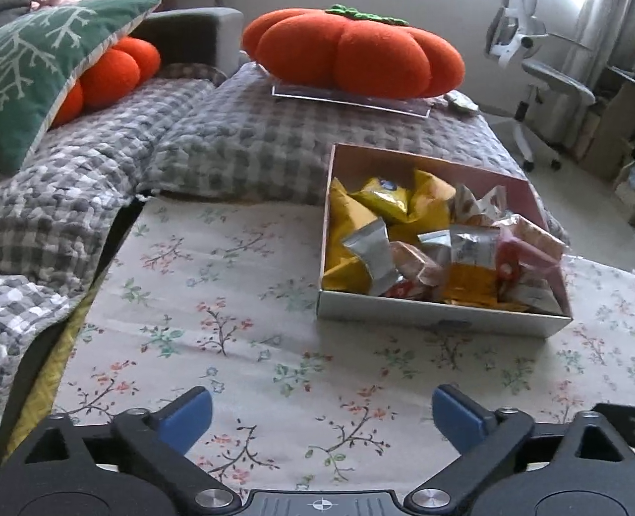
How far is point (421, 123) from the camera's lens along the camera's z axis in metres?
0.528

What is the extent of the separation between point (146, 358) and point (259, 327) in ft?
0.329

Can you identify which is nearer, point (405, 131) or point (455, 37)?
point (405, 131)

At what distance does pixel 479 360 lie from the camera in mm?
307

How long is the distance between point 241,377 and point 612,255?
1574 mm

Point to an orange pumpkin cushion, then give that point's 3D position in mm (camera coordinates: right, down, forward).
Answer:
[357,53], at (52, -280, 446)

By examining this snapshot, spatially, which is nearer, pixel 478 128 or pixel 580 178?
pixel 478 128

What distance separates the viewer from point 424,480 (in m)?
0.223

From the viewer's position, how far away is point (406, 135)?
47.7 centimetres

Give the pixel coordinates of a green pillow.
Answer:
(15, 83)

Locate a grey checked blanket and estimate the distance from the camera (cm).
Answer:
[74,182], 33.4 cm

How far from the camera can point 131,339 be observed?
0.917 ft

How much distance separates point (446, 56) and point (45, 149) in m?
0.591

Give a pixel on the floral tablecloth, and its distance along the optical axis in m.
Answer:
[234,306], 0.322 m

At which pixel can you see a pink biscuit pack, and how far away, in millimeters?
(533,241), 310 millimeters

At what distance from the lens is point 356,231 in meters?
0.293

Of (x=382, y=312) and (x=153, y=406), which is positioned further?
(x=382, y=312)

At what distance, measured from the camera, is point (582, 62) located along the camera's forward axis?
1552mm

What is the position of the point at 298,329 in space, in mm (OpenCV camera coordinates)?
(-16, 61, 314)

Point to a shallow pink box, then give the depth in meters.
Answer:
(441, 314), 0.304 meters

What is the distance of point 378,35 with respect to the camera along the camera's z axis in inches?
17.55

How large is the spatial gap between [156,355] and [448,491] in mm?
269

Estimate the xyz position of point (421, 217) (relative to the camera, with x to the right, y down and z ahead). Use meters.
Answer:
(0.100, -0.040, 0.350)
